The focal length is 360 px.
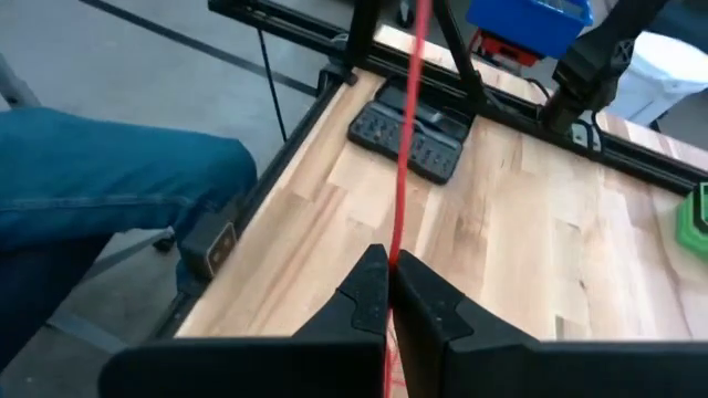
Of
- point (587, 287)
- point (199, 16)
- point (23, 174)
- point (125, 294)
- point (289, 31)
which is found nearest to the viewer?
point (587, 287)

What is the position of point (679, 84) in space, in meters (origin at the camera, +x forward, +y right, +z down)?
(1.374, 1.252, -0.450)

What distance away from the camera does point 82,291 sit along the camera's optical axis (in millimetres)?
964

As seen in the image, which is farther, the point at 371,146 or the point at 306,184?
the point at 371,146

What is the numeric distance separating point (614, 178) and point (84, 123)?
33.65 inches

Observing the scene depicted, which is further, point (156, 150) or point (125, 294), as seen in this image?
point (125, 294)

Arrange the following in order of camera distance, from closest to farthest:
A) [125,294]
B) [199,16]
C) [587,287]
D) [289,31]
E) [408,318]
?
[408,318] → [587,287] → [289,31] → [125,294] → [199,16]

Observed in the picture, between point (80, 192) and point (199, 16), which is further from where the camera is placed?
point (199, 16)

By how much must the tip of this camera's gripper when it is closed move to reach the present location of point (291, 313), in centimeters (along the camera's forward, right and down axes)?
(23.7, -7.3, 9.0)

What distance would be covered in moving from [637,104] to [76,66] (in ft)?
7.799

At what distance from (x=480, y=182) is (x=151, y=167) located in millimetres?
478

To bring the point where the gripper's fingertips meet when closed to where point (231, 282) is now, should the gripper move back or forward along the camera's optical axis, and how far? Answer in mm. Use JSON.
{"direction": "forward", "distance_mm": 241}

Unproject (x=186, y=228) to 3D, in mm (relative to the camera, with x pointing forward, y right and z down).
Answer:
(556, -264, 43)

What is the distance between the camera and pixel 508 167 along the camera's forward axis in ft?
1.807

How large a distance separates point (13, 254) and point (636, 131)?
109.8 centimetres

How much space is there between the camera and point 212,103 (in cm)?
155.4

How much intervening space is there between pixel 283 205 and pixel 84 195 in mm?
326

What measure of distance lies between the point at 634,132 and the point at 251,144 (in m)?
1.246

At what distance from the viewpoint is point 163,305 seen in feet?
3.239

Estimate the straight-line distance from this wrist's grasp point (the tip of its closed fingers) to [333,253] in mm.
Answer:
291

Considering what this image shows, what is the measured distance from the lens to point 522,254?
1.487ft

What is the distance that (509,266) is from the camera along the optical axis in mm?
437

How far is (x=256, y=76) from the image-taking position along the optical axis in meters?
1.720

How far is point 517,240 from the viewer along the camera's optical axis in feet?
1.526

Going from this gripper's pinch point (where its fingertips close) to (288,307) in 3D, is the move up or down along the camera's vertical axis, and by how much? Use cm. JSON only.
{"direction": "down", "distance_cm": 8.6}

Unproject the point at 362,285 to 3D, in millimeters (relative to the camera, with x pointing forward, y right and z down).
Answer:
(78, 1, 18)

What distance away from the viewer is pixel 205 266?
31.7 cm
